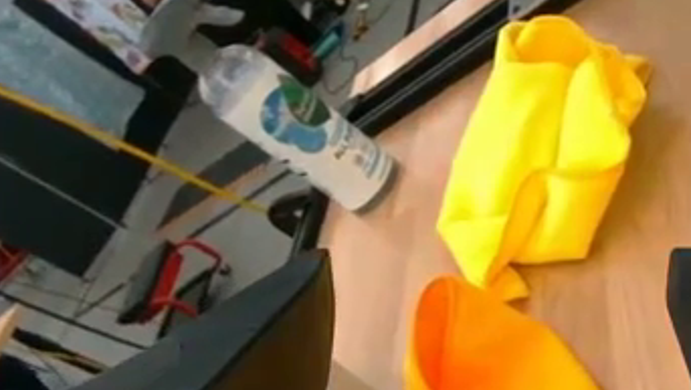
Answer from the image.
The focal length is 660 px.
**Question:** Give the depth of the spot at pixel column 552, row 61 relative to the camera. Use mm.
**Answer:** 445 mm.

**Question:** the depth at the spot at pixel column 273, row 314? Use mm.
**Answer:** 83 mm.

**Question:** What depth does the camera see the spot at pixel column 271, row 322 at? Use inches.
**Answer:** 3.2 in.

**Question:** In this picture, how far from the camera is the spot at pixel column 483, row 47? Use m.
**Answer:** 0.658 m.

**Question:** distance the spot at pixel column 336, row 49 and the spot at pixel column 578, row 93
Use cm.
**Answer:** 379.1 cm.

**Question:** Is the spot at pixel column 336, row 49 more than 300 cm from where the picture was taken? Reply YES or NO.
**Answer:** YES.

